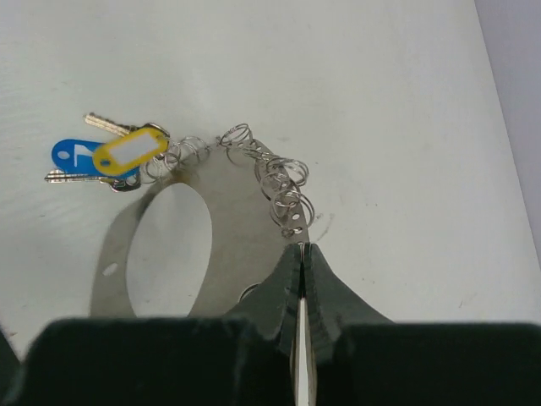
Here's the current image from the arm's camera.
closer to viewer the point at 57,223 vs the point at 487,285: point at 57,223
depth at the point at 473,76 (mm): 543
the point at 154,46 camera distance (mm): 270
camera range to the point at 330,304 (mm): 84
